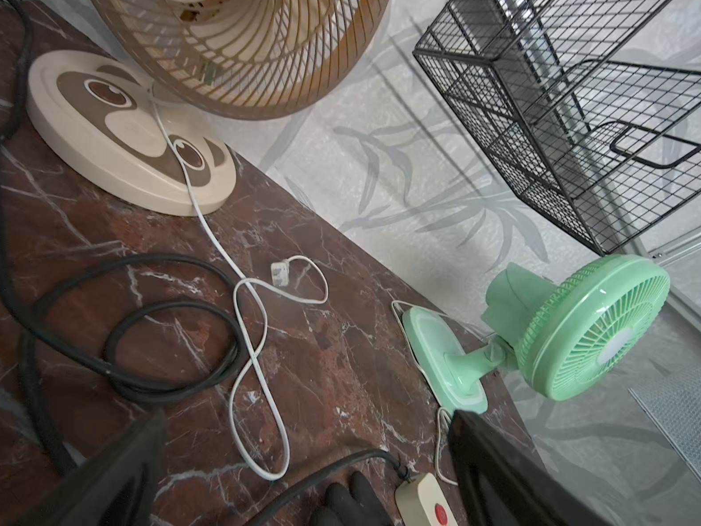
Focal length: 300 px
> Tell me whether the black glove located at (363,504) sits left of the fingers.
no
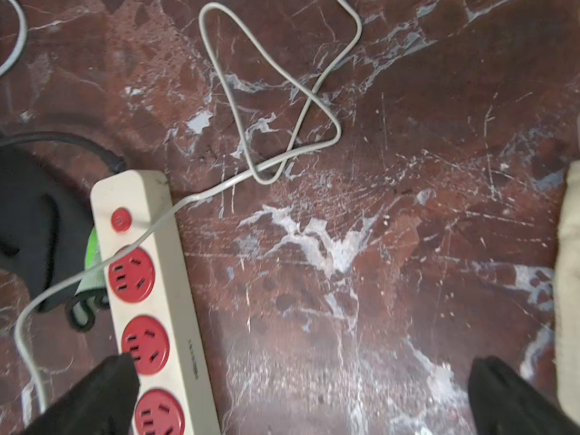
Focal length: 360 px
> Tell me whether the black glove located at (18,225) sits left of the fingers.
yes
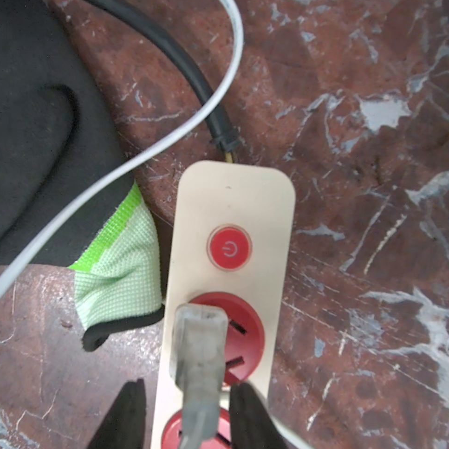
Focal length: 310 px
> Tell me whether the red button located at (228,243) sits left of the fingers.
no
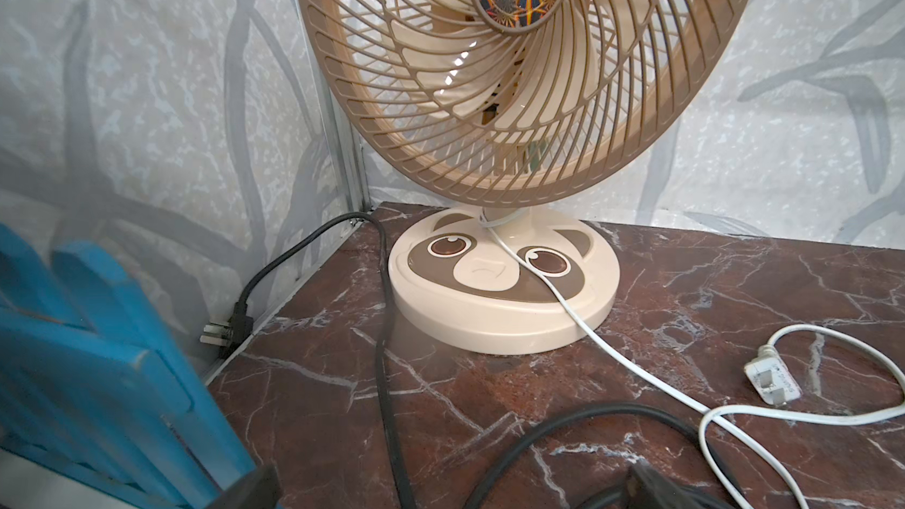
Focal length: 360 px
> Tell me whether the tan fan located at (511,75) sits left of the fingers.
no
